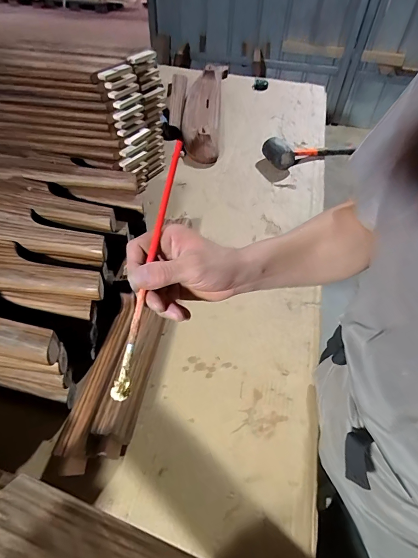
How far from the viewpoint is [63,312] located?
0.555 meters

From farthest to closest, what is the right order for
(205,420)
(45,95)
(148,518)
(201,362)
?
(45,95) > (201,362) > (205,420) > (148,518)

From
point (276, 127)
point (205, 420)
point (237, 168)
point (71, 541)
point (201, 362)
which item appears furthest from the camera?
point (276, 127)

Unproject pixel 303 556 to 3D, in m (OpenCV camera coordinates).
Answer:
(0.124, 0.362, 0.436)

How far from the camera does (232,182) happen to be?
106.9 centimetres

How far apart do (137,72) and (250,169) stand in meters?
0.457

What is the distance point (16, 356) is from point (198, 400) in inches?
11.47

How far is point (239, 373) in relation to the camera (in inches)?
24.08

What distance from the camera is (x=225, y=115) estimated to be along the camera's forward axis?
135.8cm

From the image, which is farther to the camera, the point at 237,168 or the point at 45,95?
the point at 237,168

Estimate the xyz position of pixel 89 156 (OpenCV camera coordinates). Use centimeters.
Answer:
(-31.2, -32.0, 87.2)

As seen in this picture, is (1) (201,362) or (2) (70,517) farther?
(1) (201,362)

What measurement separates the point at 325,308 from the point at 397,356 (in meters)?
0.381

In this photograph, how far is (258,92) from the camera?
160.4 centimetres

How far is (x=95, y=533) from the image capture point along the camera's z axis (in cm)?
33.7

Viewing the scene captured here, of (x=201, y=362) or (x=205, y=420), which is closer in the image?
(x=205, y=420)

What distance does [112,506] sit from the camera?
470 millimetres

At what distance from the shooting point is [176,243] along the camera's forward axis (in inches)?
12.81

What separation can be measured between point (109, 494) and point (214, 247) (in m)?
0.399

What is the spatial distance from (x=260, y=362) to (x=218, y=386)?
94mm

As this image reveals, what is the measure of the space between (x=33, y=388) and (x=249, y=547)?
39.2 centimetres

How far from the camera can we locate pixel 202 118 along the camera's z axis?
127.5 centimetres

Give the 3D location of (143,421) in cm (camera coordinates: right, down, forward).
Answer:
(-10.6, 23.2, 54.4)
